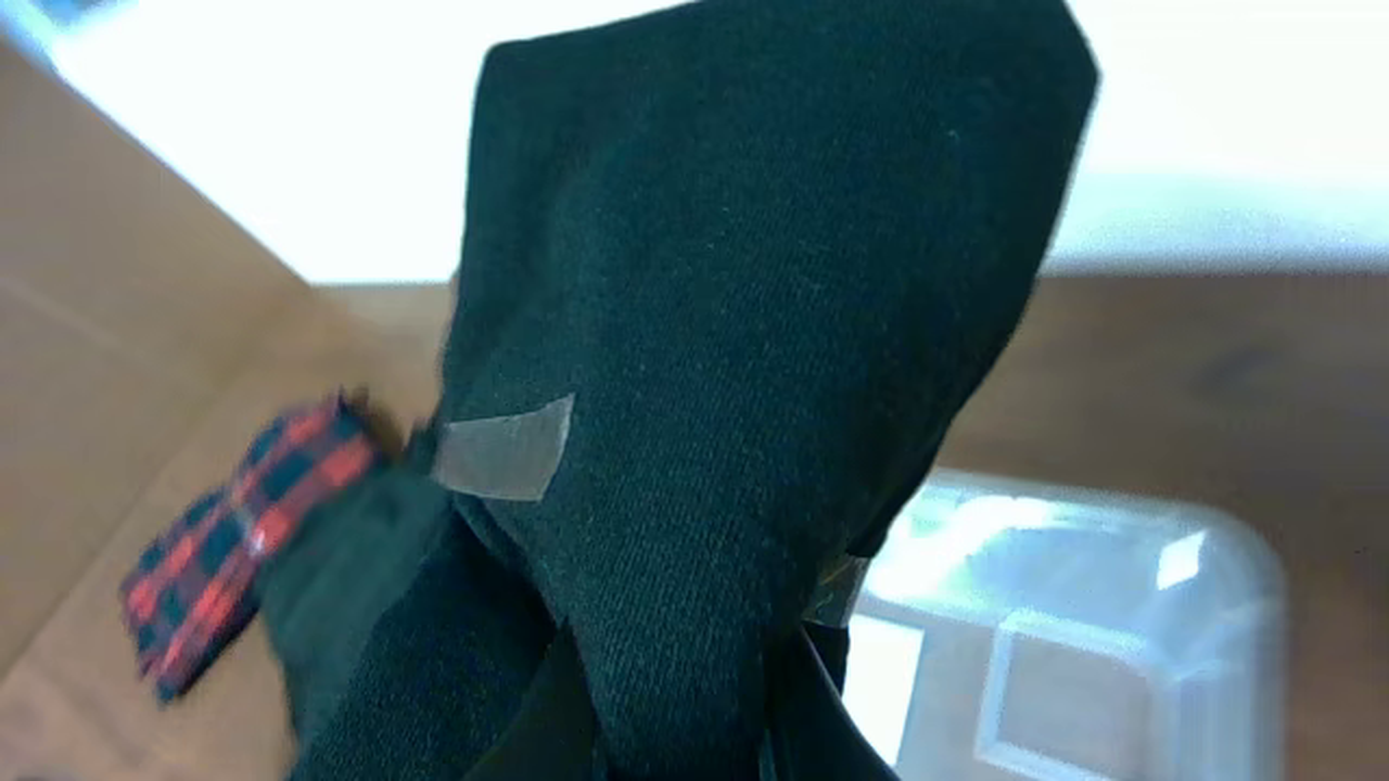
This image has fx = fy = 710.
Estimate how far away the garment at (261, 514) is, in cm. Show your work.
Physical size ≈ 30.7 cm
Edges: (136, 652), (353, 413)
Size in the image = √((353 - 136)² + (652 - 413)²) = 323 px
Depth = focal length · physical size / size in the image = 710 · 30.7 / 323 = 67.5 cm
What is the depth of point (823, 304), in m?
0.09
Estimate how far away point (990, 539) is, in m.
0.41
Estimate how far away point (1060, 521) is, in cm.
40.3
